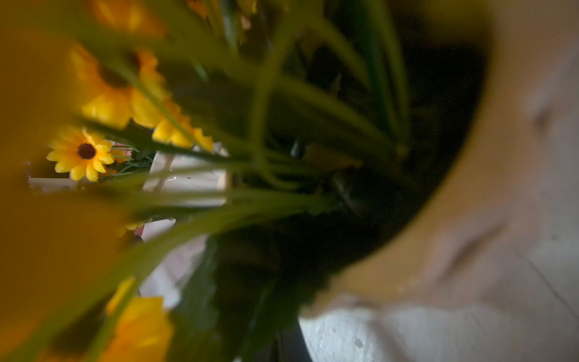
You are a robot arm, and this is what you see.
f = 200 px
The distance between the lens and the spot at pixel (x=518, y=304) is 7 cm.
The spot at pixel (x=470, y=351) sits 7 cm from the camera.
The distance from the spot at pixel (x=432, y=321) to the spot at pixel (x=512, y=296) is 3 cm.
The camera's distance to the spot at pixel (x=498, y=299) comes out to 7 cm.
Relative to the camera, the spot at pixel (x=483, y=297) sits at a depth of 8 cm.
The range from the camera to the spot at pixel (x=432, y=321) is 8 cm.
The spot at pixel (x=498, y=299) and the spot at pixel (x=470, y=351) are 2 cm apart.
